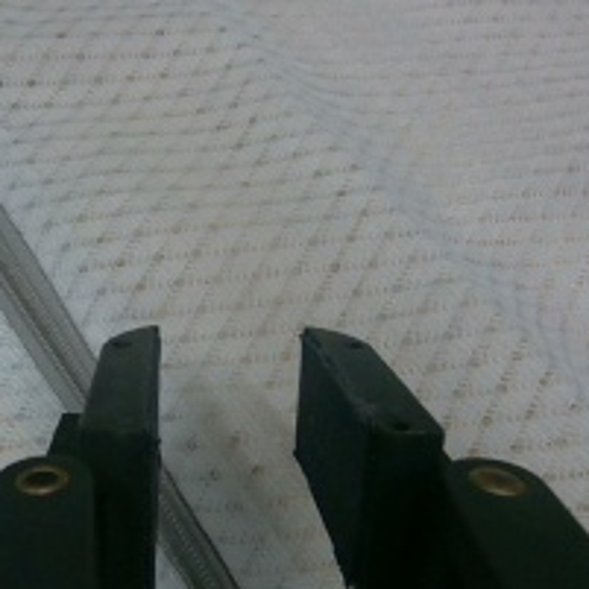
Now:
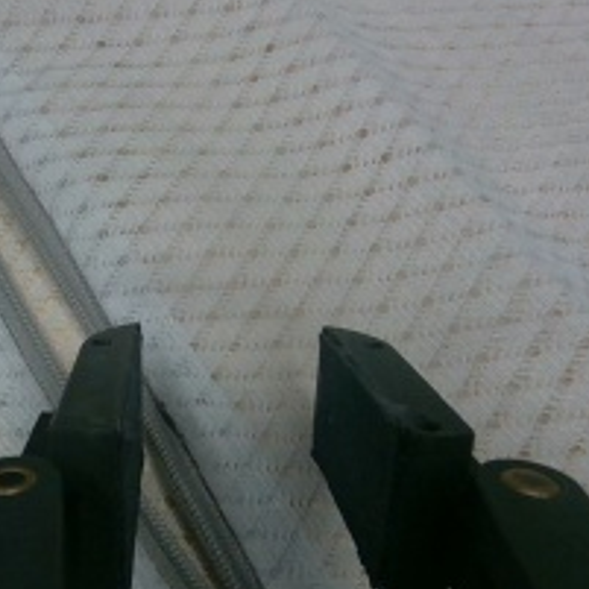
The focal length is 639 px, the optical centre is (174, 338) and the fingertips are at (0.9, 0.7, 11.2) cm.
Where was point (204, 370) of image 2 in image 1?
[174, 388]
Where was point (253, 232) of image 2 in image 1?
[220, 259]
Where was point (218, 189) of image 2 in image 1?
[187, 220]
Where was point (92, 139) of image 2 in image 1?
[73, 184]
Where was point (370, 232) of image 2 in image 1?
[328, 258]
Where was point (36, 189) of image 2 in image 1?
[22, 230]
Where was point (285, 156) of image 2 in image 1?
[250, 191]
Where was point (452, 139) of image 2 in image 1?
[400, 177]
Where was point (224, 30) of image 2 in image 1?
[191, 86]
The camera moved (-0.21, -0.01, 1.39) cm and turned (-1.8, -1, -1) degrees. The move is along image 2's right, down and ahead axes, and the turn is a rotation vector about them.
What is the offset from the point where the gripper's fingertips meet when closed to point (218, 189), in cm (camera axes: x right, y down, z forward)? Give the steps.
In image 1: (187, 220)
Lens distortion: small, but the point shifts too little to triangulate reliably
Estimated depth ~ 12.7 cm
Right of the camera = (x - centre x) * depth / focal length = (218 - 174) * 12.7 / 639 = 0.9 cm
Down from the camera = (y - centre y) * depth / focal length = (189 - 338) * 12.7 / 639 = -3.0 cm
Offset = (right, down, depth) - fingertips = (0.9, -3.0, 12.7) - (0.9, 0.7, 11.2) = (0.0, -3.7, 1.5) cm
Is that point where the fingertips would close? no
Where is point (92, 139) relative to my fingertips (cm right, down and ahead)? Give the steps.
In image 1: (73, 184)
Lens distortion: small, but the point shifts too little to triangulate reliably
Estimated depth ~ 13.2 cm
Right of the camera = (x - centre x) * depth / focal length = (92 - 174) * 13.2 / 639 = -1.7 cm
Down from the camera = (y - centre y) * depth / focal length = (139 - 338) * 13.2 / 639 = -4.1 cm
Offset = (right, down, depth) - fingertips = (-1.7, -4.1, 13.2) - (0.9, 0.7, 11.2) = (-2.6, -4.8, 2.0) cm
Is that point where the fingertips would close? no
